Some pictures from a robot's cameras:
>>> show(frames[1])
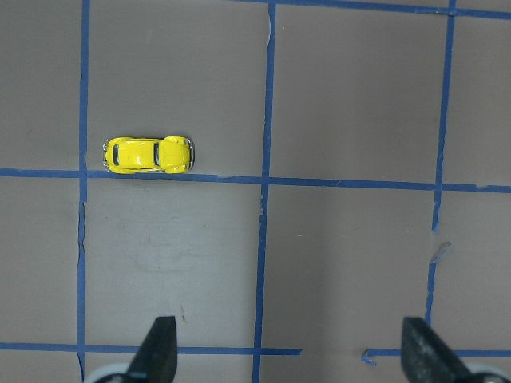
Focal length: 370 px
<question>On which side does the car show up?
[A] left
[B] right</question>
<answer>A</answer>
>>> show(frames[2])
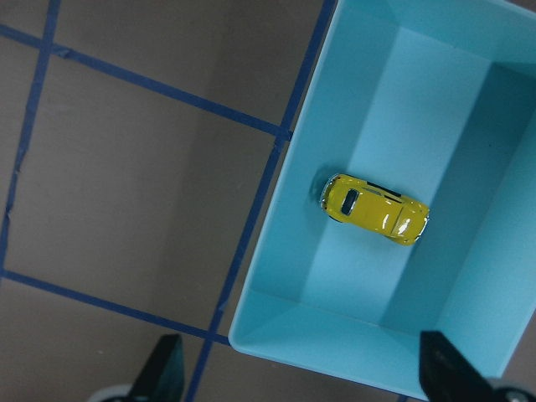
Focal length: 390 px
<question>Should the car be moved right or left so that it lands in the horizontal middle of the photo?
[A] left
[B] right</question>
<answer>A</answer>
